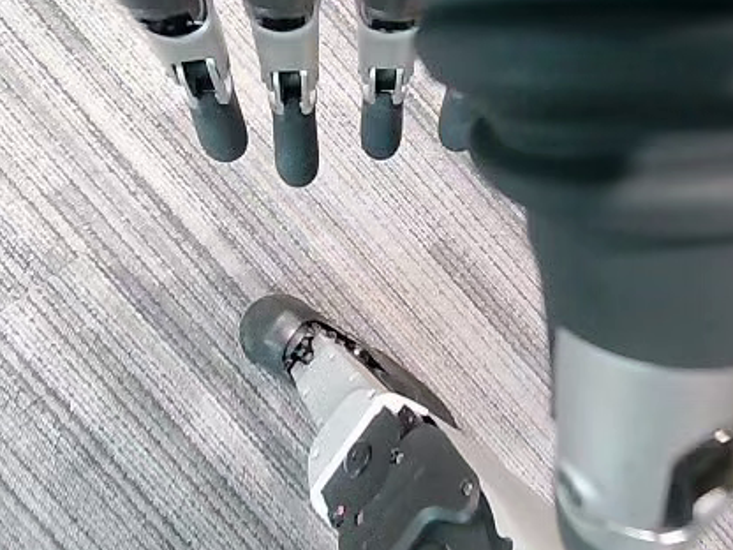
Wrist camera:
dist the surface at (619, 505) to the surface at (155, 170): 20.0 in
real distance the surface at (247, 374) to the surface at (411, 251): 7.8 in
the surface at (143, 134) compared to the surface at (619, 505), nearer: The surface at (619, 505)
